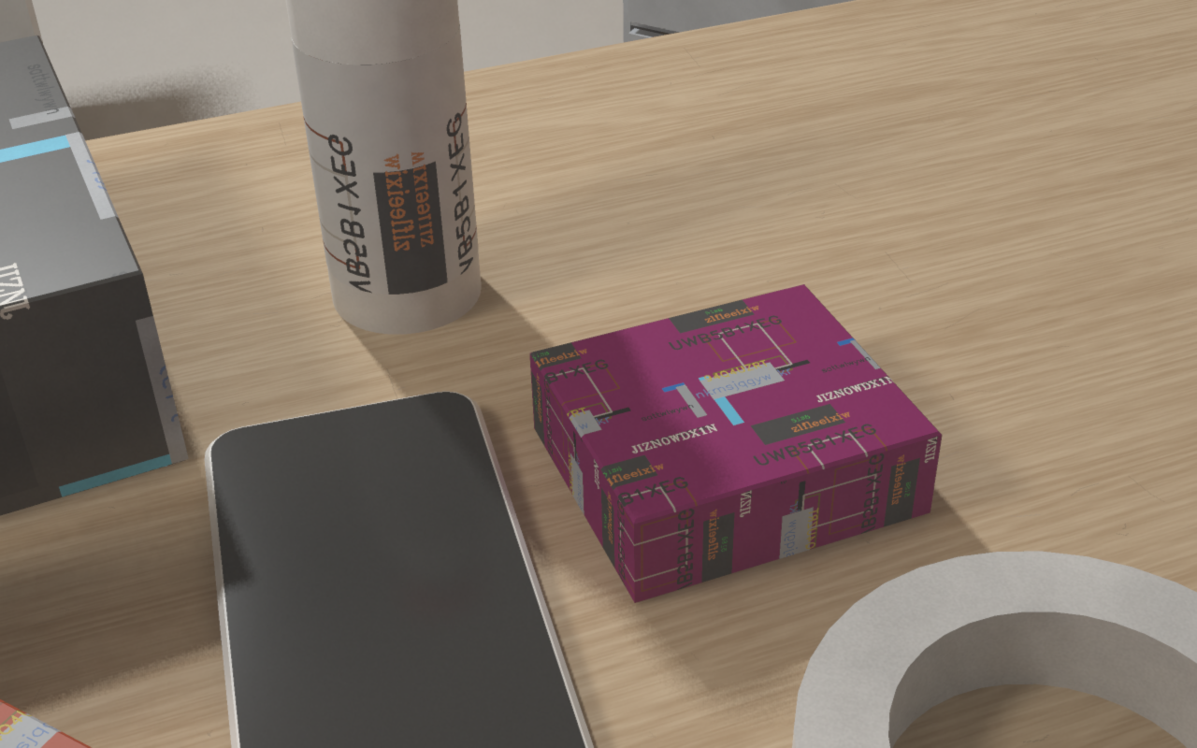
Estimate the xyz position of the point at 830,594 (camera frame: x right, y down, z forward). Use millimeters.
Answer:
(58, 55, 372)

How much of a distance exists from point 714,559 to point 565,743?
0.221 feet

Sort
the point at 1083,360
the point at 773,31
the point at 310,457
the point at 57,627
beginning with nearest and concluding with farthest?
the point at 57,627 < the point at 310,457 < the point at 1083,360 < the point at 773,31

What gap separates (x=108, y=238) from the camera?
0.39m

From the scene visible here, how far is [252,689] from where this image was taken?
0.34 meters

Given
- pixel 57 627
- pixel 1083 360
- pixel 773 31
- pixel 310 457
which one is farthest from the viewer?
pixel 773 31

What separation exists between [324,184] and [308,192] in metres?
0.10

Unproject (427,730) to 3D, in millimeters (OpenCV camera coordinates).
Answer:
(-38, 78, 330)

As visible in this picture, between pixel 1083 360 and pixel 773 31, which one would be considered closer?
pixel 1083 360

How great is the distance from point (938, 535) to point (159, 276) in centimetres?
26.5

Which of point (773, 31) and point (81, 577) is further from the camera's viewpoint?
point (773, 31)

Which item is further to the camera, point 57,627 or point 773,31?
point 773,31

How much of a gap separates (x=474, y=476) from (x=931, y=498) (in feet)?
0.39

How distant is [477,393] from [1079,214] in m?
0.22

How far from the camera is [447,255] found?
453mm

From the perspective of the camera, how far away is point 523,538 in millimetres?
380

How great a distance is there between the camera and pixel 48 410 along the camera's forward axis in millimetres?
389

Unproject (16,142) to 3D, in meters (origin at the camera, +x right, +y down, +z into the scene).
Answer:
(-0.169, -0.067, 0.435)

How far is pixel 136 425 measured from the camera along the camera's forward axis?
403mm

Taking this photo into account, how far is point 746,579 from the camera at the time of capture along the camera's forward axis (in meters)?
0.38

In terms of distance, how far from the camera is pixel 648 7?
1439 mm

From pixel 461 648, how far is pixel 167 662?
0.236 ft

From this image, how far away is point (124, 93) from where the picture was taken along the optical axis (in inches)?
79.93
